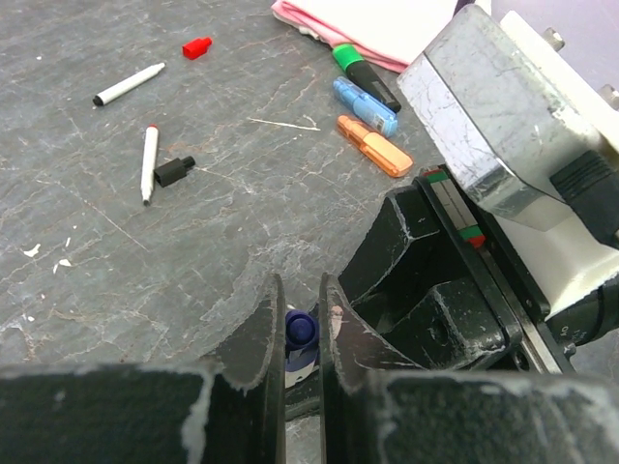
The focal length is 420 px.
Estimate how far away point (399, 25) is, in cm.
47.5
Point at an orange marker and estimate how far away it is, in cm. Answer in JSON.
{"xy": [378, 149], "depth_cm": 37.5}
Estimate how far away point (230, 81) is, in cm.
42.4
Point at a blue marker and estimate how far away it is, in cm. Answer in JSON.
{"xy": [372, 111], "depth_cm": 39.3}
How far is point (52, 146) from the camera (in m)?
0.345
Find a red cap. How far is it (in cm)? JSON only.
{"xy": [195, 47], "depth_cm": 43.4}
